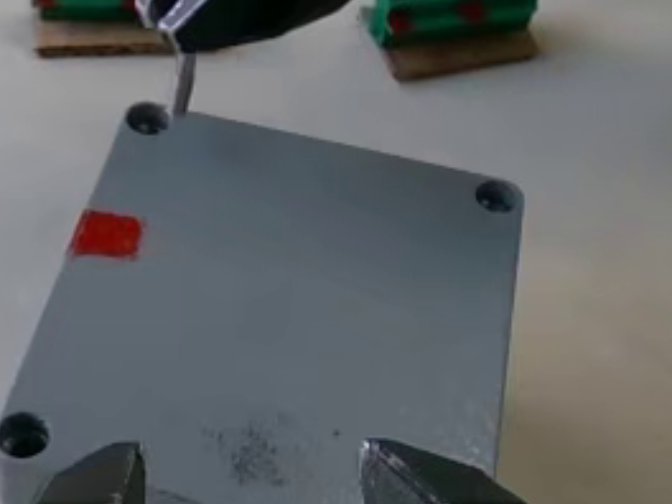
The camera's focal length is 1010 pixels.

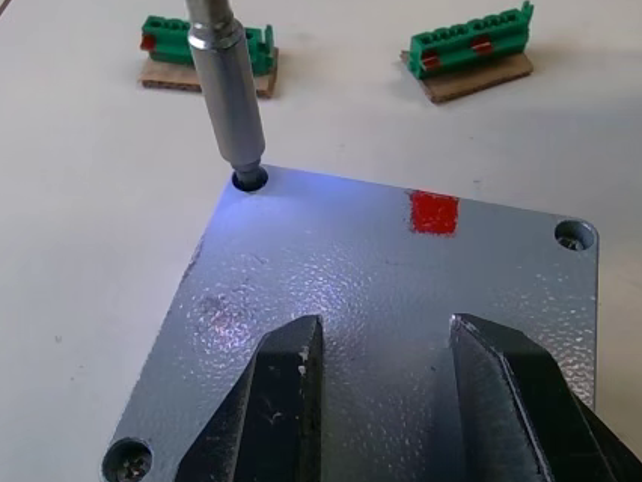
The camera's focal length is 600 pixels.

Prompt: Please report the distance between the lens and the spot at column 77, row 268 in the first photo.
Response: 0.157 m

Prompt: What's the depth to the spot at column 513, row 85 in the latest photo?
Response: 0.225 m

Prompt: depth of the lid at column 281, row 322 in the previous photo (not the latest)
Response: 0.158 m

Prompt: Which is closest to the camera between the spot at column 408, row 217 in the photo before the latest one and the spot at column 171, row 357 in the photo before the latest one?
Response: The spot at column 171, row 357 in the photo before the latest one

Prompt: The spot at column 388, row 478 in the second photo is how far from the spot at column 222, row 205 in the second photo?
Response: 0.063 m

